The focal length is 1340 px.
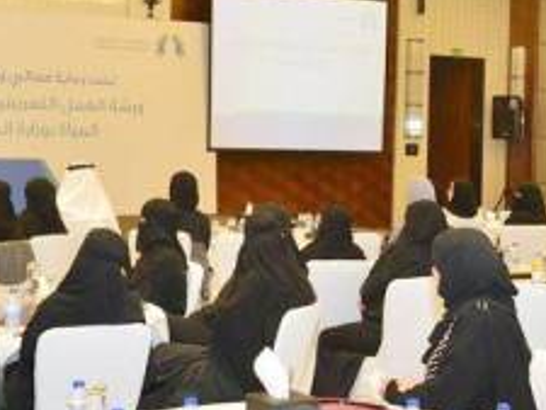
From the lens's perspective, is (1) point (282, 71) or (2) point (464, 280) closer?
(2) point (464, 280)

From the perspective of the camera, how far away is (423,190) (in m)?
12.1

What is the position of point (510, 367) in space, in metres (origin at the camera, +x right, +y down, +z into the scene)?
(0.77, 0.52, 4.29)

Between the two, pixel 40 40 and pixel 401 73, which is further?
pixel 401 73

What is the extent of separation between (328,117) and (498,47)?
139 inches

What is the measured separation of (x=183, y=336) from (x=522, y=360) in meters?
2.41

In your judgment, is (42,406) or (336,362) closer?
(42,406)

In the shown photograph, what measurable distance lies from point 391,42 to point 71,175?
7.48 metres

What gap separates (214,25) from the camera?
14.8 meters

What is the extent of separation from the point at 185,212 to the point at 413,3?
846 centimetres

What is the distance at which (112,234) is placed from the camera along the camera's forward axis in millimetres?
5262

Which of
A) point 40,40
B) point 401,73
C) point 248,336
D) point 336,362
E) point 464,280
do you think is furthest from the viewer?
point 401,73

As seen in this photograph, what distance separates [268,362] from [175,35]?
1138 cm

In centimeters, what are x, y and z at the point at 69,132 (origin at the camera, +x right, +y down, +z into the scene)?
(-212, -76, 1411)

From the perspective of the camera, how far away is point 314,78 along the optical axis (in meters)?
15.5

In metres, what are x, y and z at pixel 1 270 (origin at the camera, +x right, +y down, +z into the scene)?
(-1.40, 0.34, 7.04)

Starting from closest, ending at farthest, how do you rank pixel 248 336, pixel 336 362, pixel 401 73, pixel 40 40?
pixel 248 336
pixel 336 362
pixel 40 40
pixel 401 73

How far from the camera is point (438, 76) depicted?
58.5ft

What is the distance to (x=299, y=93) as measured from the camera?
1537 cm

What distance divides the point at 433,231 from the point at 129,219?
7.53 meters

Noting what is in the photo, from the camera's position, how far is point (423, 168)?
1737cm

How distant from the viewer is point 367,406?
12.7ft

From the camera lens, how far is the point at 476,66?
58.5 ft
